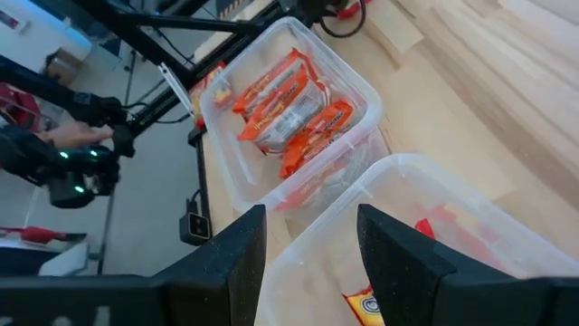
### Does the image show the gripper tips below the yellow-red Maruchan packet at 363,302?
no

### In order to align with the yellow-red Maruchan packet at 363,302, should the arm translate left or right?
right

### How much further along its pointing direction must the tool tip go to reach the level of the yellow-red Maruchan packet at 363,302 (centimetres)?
15.4

